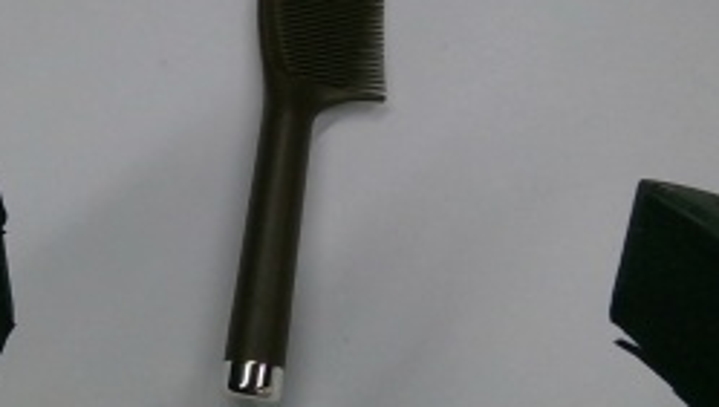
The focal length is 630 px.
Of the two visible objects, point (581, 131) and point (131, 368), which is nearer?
point (131, 368)

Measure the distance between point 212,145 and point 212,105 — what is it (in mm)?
17

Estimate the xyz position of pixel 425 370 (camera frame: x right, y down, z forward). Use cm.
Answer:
(2.1, 5.5, 21.0)

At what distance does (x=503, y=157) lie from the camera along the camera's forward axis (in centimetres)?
24.3

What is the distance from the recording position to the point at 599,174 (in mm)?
245

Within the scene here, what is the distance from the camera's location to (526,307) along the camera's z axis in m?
0.223

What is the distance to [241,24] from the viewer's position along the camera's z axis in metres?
0.250

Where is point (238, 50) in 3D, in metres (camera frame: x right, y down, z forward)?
(-0.049, -0.061, 0.245)

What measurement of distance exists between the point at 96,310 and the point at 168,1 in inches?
5.10

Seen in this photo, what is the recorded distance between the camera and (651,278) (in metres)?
0.091

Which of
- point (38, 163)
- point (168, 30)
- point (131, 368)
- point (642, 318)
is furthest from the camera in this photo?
point (168, 30)

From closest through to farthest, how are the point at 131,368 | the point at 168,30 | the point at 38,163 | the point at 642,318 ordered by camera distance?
the point at 642,318
the point at 131,368
the point at 38,163
the point at 168,30

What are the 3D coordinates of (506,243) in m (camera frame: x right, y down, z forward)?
(0.051, 0.014, 0.230)

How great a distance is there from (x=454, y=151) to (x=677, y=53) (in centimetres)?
10.4

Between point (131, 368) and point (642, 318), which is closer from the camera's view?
point (642, 318)

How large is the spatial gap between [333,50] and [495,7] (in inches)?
2.90

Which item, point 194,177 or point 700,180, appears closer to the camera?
point 194,177

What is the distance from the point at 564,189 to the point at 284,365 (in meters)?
0.123

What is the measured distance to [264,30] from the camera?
0.240 meters

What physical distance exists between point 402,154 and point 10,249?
0.476 ft

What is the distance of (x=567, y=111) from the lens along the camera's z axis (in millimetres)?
254

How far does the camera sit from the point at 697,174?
25.1 centimetres

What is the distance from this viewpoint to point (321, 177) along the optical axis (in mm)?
230
